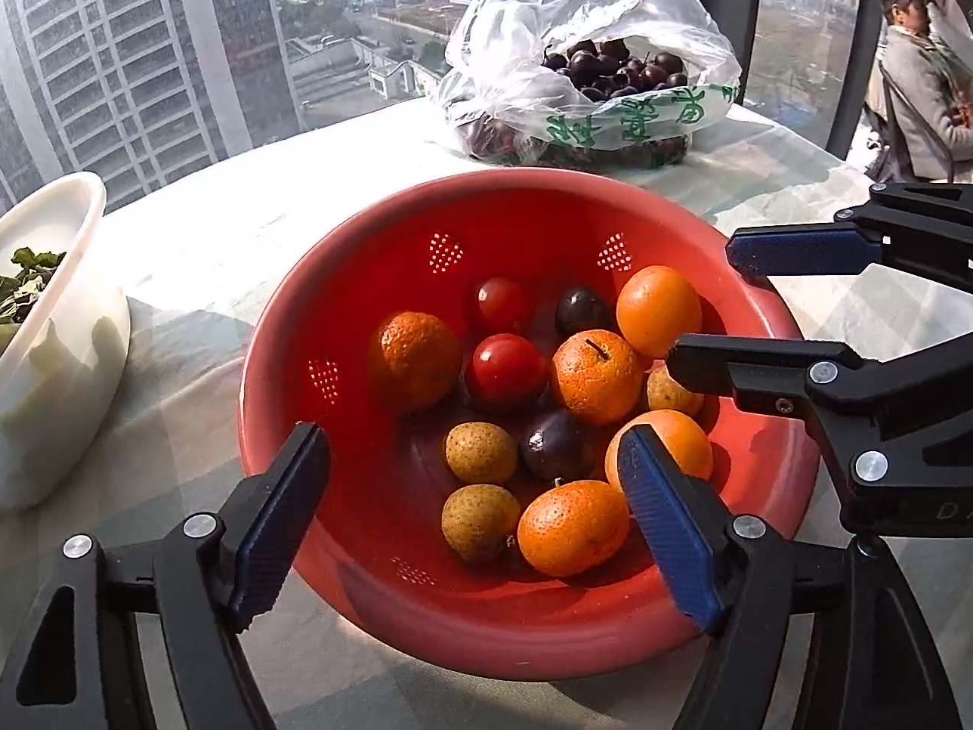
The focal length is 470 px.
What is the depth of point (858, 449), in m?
0.067
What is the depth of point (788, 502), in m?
0.104
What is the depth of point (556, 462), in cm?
15.6
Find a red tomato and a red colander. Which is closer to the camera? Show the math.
Red tomato: pixel (506, 372), depth ≈ 17.4 cm
Red colander: pixel (375, 556), depth ≈ 11.8 cm
Comparison: 11.8 < 17.4
Closer to the camera: red colander
